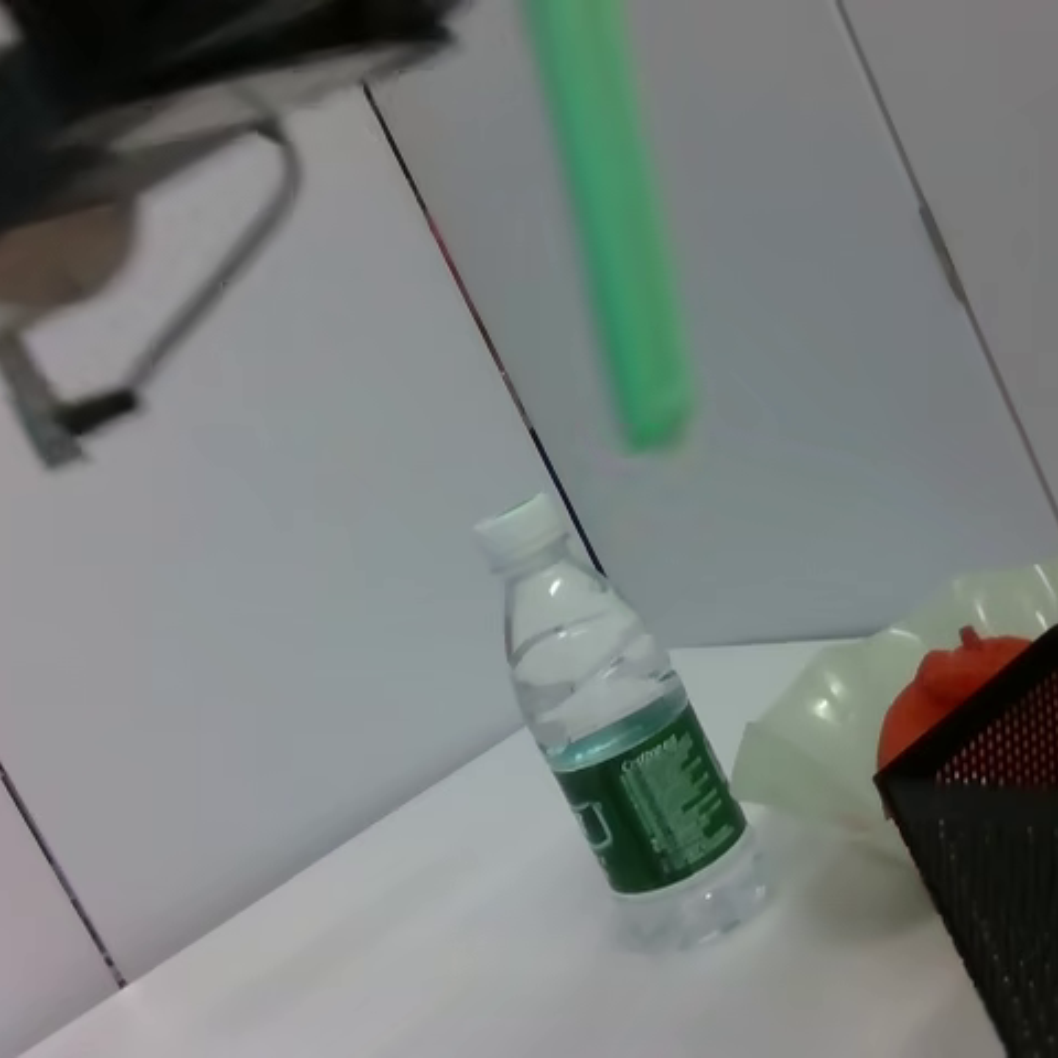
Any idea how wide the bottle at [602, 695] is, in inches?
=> about 2.2 in
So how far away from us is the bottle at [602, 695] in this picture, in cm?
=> about 49.1 cm
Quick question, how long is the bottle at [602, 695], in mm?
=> about 178 mm
